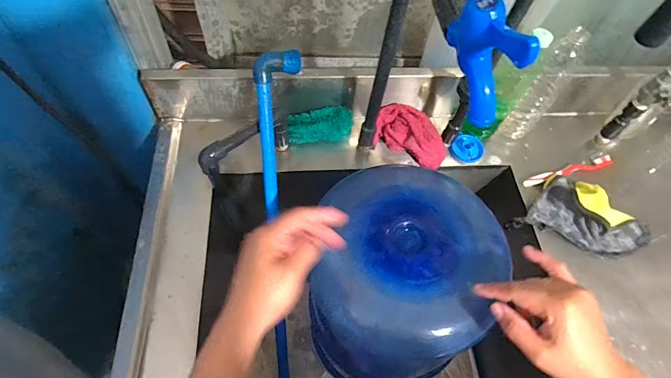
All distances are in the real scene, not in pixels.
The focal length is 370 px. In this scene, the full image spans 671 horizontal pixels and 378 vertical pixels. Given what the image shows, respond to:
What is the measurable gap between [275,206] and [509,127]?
0.46m

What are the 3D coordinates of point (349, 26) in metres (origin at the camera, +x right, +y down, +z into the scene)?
(0.025, -0.302, 0.700)

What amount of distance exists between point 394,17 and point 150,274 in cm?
47.5

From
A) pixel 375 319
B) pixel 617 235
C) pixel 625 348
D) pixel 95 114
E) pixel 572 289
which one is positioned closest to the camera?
pixel 572 289

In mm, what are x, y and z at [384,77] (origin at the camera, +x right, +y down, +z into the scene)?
(68, -156, 527)

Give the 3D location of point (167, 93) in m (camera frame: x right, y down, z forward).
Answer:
(-0.280, -0.159, 0.625)

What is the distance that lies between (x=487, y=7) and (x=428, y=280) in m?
0.28

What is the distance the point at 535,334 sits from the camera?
34.4 cm

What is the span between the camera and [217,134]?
27.30 inches

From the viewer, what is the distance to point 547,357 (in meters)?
0.34

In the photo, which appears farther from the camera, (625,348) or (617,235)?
(617,235)

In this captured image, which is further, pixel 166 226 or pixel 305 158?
pixel 305 158

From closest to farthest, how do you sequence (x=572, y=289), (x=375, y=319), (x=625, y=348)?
(x=572, y=289), (x=375, y=319), (x=625, y=348)

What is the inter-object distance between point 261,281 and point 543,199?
53.7 centimetres

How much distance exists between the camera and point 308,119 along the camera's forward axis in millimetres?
654

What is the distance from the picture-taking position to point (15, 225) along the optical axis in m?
0.55

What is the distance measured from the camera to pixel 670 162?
76.6 cm

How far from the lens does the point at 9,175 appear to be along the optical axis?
53.2cm

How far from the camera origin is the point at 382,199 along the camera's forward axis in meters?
0.48

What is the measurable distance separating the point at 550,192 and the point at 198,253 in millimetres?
581

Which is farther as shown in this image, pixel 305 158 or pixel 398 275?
pixel 305 158

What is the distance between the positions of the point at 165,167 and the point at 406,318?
0.45 meters

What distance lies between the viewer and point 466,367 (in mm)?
850
